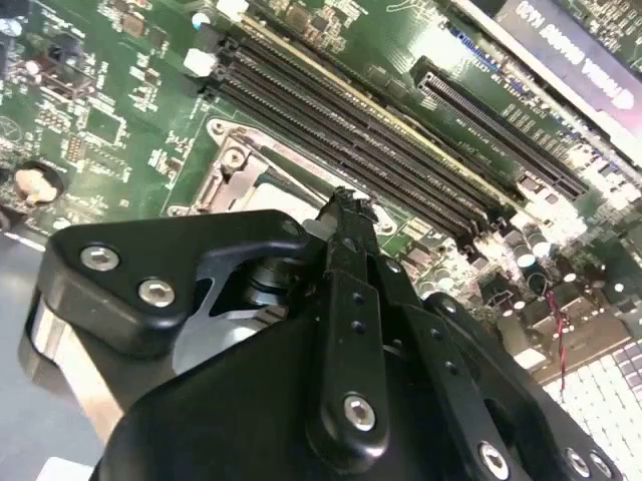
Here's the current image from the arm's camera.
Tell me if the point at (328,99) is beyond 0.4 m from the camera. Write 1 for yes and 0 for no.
0
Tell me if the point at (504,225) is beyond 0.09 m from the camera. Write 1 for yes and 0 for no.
1
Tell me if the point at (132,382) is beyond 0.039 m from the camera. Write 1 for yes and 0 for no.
1
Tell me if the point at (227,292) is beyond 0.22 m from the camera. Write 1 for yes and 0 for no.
0
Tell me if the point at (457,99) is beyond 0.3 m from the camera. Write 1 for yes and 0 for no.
0
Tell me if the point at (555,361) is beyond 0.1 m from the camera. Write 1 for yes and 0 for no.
1
